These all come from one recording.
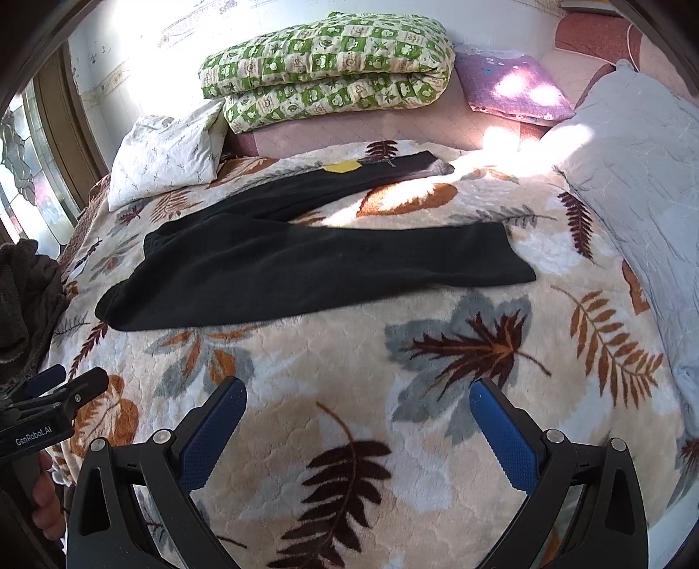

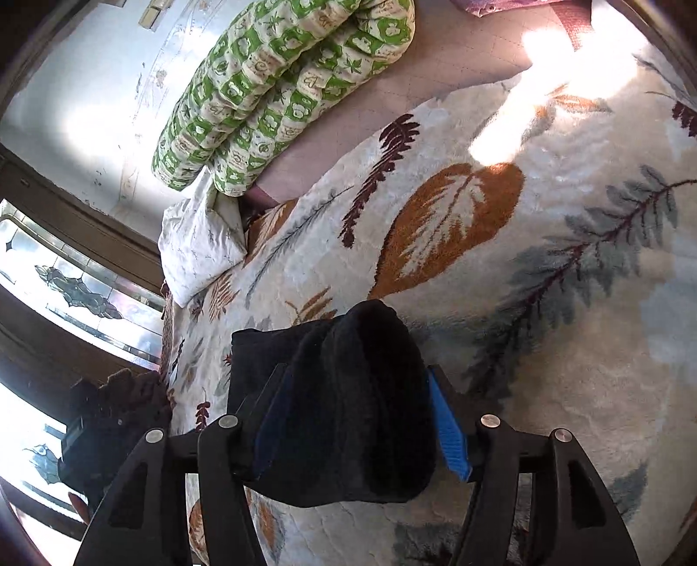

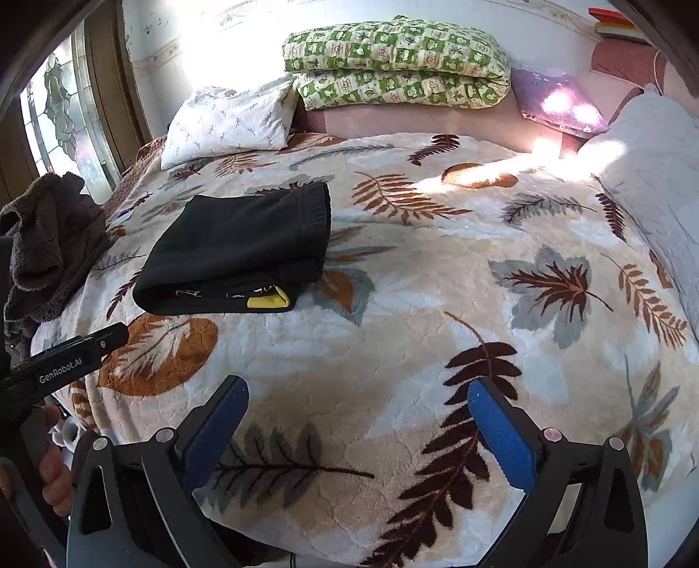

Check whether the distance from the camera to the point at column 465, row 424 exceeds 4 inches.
Yes
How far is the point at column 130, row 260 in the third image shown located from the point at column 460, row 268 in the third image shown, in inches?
Straight-line distance, the point at column 130, row 260 in the third image shown to the point at column 460, row 268 in the third image shown: 18 inches.
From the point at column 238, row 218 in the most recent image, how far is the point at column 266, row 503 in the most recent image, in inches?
From the point at column 238, row 218 in the most recent image to the point at column 266, row 503 in the most recent image it is 10 inches.
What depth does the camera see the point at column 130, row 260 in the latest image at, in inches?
The point at column 130, row 260 in the latest image lies at roughly 12 inches from the camera.
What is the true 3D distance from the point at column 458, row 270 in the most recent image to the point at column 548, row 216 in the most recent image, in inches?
The estimated distance from the point at column 548, row 216 in the most recent image to the point at column 458, row 270 in the most recent image is 8 inches.
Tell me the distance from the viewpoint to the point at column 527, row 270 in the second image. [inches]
The distance between the camera and the point at column 527, row 270 in the second image comes out to 6 inches.
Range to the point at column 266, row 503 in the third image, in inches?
Seen from the camera, the point at column 266, row 503 in the third image lies at a depth of 5 inches.
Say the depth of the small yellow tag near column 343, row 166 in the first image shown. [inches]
The distance between the lens and the small yellow tag near column 343, row 166 in the first image shown is 17 inches.
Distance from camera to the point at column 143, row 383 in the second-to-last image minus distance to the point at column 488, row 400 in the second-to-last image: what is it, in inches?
How much farther the point at column 143, row 383 in the second-to-last image is than the point at column 488, row 400 in the second-to-last image from the camera: 16 inches.
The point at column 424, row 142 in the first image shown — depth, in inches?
The point at column 424, row 142 in the first image shown has a depth from the camera of 19 inches.
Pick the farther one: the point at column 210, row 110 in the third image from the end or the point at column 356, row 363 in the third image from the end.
Checking the point at column 210, row 110 in the third image from the end against the point at column 356, row 363 in the third image from the end, the farther from the camera turns out to be the point at column 210, row 110 in the third image from the end.
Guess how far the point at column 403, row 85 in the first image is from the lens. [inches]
Looking through the camera, the point at column 403, row 85 in the first image is about 15 inches away.
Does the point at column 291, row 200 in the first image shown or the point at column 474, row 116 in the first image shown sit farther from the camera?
As for the point at column 291, row 200 in the first image shown and the point at column 474, row 116 in the first image shown, the farther away is the point at column 474, row 116 in the first image shown.
